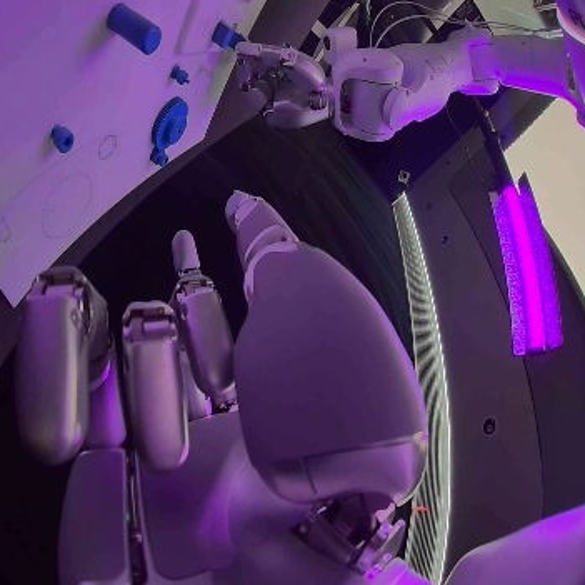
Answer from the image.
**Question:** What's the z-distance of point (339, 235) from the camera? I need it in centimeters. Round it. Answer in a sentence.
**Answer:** In camera coordinates, point (339, 235) has a depth of 137 centimeters.

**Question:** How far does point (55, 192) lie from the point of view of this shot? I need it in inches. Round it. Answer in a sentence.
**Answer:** Point (55, 192) appears at a camera distance of 4 inches.

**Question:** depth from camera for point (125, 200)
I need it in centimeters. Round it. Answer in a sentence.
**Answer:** Point (125, 200) has a depth from the camera of 25 centimeters.

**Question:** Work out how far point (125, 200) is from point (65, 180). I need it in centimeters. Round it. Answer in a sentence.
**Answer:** Measured point to point, point (125, 200) and point (65, 180) are 15 centimeters apart.

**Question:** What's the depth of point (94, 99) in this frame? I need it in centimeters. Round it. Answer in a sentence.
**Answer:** Point (94, 99) sits 10 centimeters from the camera.

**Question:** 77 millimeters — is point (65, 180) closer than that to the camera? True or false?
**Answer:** false

